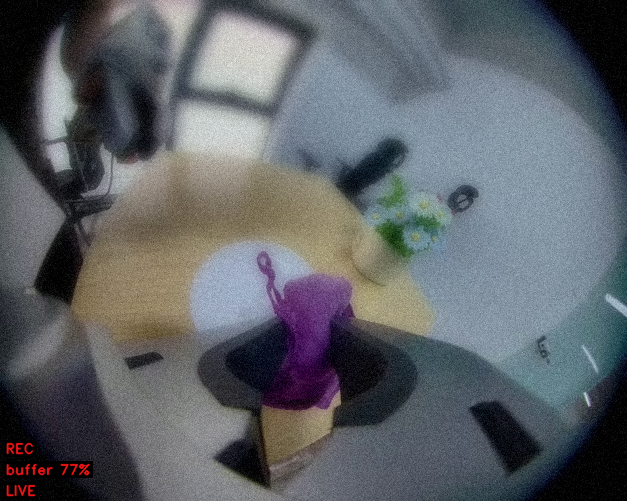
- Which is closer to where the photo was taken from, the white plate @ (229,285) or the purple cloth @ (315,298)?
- The purple cloth
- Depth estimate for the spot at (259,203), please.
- 0.283 metres
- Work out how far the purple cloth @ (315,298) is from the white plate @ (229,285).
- 0.108 metres
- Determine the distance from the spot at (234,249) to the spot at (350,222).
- 0.308 metres
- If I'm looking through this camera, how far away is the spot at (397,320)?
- 0.223 metres
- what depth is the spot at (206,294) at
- 0.131 metres
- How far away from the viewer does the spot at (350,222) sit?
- 0.395 metres
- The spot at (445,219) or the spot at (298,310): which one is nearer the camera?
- The spot at (298,310)
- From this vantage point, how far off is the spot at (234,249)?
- 0.178 metres
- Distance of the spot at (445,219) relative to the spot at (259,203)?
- 0.319 metres
